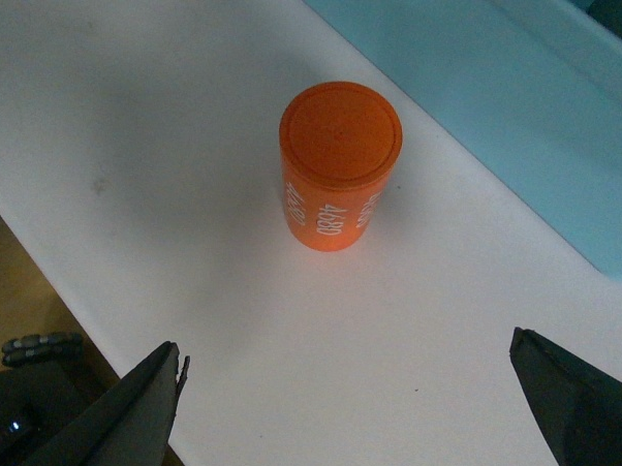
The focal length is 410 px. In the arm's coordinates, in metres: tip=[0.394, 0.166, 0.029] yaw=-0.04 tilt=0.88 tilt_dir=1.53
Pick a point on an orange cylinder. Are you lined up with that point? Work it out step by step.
Orange cylinder: pixel (341, 131)
Spot straight below the gripper: (307, 376)
Gap right in the image ~ 0.010 m
Gap up in the image ~ 0.086 m
Image right, in the arm's axes = (cos(yaw), sin(yaw)) = (cos(-0.04), sin(-0.04)) = (0.999, -0.040)
Image up, in the arm's axes = (-sin(yaw), cos(yaw)) = (0.040, 0.999)
Move = gap right * image right + gap up * image up = 0.010 * (0.999, -0.040) + 0.086 * (0.040, 0.999) = (0.013, 0.086) m
New position = tip + move = (0.394, 0.166) + (0.013, 0.086) = (0.407, 0.252) m
Length of the move = sqrt(0.013**2 + 0.086**2) = 0.087 m
Lined up (within 0.02 m)? 0.087 >= 0.02, so no
